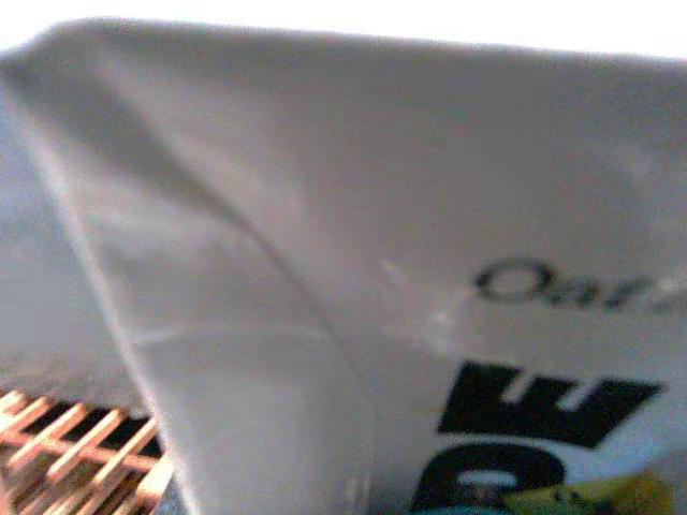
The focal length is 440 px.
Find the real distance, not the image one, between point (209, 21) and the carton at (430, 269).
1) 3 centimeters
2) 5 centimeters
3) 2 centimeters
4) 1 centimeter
2
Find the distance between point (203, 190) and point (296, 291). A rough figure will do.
2 centimeters
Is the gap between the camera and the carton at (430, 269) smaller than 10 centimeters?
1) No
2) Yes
2
